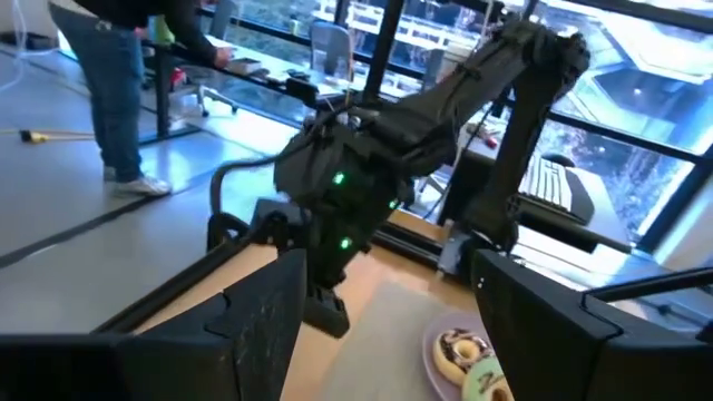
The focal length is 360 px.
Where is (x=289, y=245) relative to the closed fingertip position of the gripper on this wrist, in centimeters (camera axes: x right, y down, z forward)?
(-7.8, 2.1, 23.7)

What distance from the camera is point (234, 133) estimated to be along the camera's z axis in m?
3.488

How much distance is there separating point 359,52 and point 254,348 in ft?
11.816

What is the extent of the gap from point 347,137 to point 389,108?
70 mm

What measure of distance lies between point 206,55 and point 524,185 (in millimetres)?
1910

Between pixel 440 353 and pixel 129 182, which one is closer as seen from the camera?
pixel 440 353

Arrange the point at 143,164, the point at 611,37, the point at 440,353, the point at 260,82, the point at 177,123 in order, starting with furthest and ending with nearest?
1. the point at 177,123
2. the point at 611,37
3. the point at 143,164
4. the point at 260,82
5. the point at 440,353

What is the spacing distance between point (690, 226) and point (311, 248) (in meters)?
3.565

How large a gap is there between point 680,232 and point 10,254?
4.320 meters

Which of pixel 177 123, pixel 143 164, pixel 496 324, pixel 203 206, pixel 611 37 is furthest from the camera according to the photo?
pixel 177 123

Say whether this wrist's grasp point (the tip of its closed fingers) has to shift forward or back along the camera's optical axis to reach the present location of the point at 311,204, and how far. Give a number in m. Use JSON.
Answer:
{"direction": "forward", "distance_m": 0.207}

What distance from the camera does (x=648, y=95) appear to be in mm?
2937

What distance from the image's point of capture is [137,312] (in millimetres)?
431

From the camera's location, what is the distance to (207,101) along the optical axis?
4.040 metres

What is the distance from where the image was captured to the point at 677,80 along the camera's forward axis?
9.303ft

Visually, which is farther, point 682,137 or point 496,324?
point 682,137

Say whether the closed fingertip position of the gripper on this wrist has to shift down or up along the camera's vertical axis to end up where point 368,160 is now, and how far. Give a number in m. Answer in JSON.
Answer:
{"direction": "up", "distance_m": 0.057}

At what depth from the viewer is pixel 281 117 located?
395.7 cm

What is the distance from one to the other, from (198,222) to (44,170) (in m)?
1.052

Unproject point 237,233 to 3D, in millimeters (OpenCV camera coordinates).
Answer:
(-210, 50, 620)

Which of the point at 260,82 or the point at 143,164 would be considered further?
the point at 143,164

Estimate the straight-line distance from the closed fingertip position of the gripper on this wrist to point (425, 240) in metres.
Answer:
0.648

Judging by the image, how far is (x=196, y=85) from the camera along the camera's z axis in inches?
154.29

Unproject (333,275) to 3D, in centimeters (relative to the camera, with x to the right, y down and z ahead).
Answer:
(-2.7, 7.3, 36.7)

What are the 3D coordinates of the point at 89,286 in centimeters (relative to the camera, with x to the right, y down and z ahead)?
(-118.6, 36.3, 156.5)

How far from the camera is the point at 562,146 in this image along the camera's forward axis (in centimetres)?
326.2

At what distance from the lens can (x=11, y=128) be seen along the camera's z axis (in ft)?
8.386
